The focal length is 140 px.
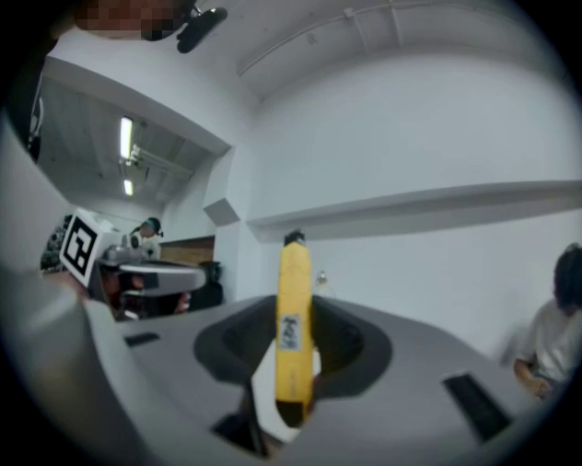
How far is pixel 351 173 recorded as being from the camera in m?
0.58

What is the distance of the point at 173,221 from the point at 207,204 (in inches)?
108.01

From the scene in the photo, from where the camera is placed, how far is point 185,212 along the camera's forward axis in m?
2.15

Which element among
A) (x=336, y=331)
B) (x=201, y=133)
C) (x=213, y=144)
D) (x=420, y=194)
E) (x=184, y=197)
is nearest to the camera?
(x=336, y=331)

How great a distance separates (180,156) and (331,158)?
3.17m

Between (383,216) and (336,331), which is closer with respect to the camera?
(336,331)

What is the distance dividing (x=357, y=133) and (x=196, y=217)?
2047 millimetres

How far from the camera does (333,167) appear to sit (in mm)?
633

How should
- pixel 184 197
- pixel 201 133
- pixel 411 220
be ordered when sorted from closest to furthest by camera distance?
pixel 411 220 → pixel 201 133 → pixel 184 197

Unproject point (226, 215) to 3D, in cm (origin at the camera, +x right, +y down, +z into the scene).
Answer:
(-49.2, -12.8, 98.8)

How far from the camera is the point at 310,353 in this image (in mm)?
95

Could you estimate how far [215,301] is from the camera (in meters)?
0.78

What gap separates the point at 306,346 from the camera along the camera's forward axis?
9.7 centimetres

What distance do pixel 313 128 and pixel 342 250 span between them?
779mm

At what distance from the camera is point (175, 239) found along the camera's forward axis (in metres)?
2.32

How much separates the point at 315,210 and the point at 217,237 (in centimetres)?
87.4

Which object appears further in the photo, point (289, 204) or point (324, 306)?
point (289, 204)

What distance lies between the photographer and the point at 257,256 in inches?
40.58

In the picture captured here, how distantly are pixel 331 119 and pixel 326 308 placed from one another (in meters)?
0.98

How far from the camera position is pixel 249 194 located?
0.99 meters

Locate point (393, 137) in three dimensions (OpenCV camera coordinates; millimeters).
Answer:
(476, -442, 473)

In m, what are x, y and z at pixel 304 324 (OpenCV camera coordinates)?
(0.011, 0.076, 0.103)

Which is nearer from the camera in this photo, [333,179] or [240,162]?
[333,179]
